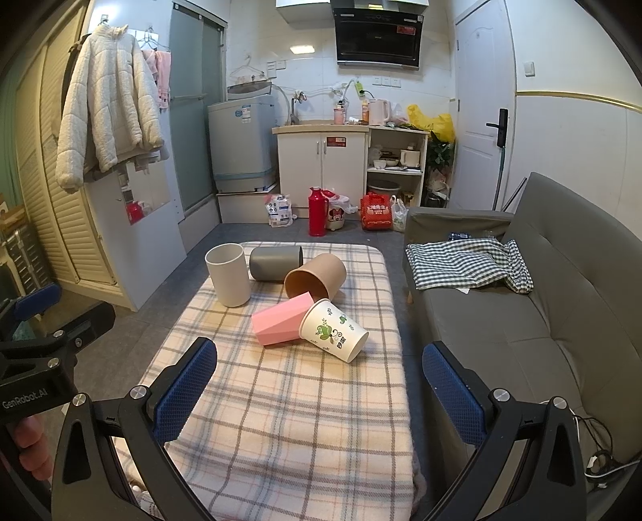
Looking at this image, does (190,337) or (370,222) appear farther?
(370,222)

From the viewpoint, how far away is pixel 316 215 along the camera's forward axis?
5.746 feet

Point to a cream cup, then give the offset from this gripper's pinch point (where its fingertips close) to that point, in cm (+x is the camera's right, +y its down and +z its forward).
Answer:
(229, 275), offset (-15.8, -2.6, 27.5)

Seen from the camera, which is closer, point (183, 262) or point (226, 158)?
point (183, 262)

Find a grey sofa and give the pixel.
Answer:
(542, 321)

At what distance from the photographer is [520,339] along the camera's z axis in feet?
1.860

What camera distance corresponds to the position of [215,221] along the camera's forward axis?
2.050m

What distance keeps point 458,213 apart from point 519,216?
31.6 centimetres

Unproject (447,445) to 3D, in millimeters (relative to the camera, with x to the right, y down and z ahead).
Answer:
(304, 427, 424)

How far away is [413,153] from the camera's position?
5.978 ft

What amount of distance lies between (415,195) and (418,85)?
1.072m

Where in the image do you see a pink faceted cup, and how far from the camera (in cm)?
[281, 325], 35.1 cm

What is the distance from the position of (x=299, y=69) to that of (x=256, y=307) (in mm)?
2288

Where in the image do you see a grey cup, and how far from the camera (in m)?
[276,263], 0.477 m

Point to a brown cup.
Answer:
[315, 277]

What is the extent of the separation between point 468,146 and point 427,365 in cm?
204.6

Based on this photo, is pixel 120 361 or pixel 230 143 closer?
pixel 120 361

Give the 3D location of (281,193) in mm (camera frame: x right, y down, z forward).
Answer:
(-344, -658, 2067)

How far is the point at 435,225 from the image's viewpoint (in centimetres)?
103.8

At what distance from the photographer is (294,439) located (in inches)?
9.68

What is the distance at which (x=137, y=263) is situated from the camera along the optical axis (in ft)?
3.699

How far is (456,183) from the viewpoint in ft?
5.981

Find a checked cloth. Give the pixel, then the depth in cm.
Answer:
[466,263], 85.0 cm
